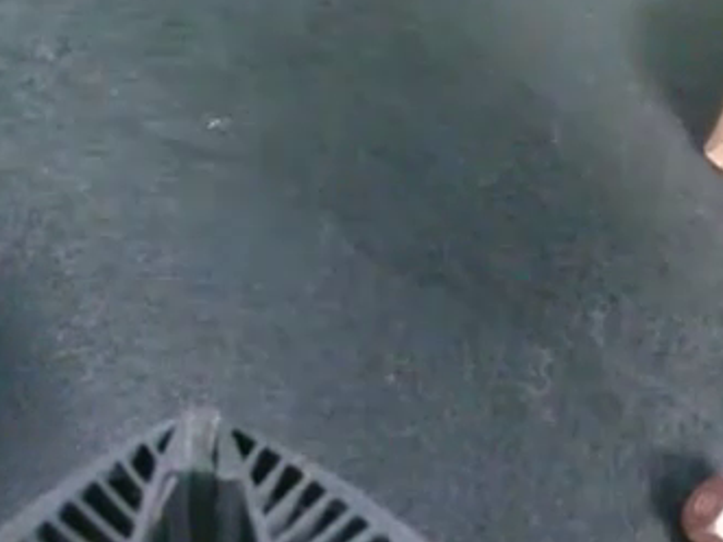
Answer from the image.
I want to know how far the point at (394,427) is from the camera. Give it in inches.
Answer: Around 7.2 in.
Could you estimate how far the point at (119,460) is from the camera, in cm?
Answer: Around 11.4 cm.
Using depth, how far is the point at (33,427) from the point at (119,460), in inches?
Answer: Around 2.1 in.
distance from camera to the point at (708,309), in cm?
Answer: Around 22.1 cm.
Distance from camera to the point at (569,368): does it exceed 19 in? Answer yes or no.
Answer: No.
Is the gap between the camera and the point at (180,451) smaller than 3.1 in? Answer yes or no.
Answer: No.
